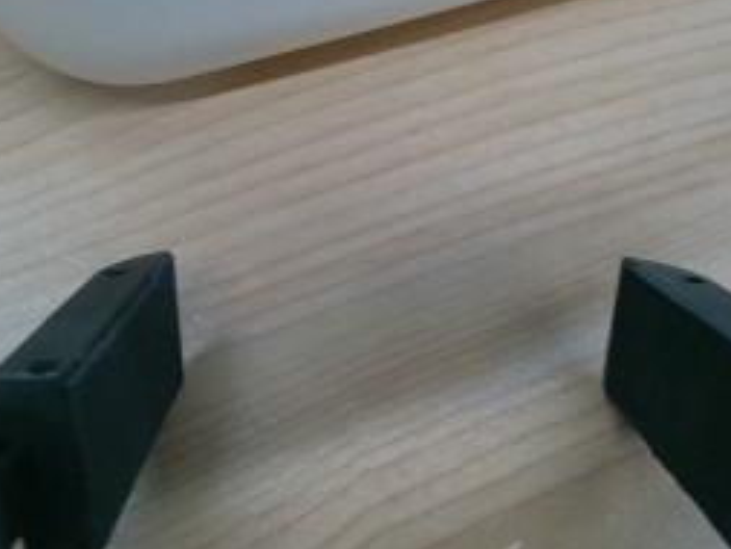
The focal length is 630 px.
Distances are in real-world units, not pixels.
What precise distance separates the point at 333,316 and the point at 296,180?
0.100 feet

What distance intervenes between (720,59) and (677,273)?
90mm

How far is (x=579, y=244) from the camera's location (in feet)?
0.40

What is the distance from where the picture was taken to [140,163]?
12.6cm

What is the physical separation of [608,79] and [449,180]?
4.7 cm

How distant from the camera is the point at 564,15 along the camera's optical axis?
0.494ft

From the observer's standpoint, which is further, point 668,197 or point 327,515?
point 668,197

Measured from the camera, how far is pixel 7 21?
0.11 meters

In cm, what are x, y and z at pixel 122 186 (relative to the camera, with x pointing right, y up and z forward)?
(-4.9, 1.8, 12.3)

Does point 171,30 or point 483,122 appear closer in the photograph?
point 171,30

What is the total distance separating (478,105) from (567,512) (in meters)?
0.08

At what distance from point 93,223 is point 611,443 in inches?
3.97

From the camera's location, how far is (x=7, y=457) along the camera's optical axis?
6.3 cm

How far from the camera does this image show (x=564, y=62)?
144 millimetres

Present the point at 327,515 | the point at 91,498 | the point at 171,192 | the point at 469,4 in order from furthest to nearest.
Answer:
the point at 469,4, the point at 171,192, the point at 327,515, the point at 91,498

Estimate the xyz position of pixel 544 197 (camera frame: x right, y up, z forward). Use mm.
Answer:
(35, 15, 126)

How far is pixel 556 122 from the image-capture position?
0.14m

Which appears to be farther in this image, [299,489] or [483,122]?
[483,122]

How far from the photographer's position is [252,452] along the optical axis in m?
0.10

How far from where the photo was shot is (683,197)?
0.13 meters

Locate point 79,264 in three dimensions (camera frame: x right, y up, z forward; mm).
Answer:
(-54, 2, 114)

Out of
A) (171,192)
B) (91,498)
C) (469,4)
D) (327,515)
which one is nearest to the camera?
(91,498)

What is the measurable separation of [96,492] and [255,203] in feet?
0.22
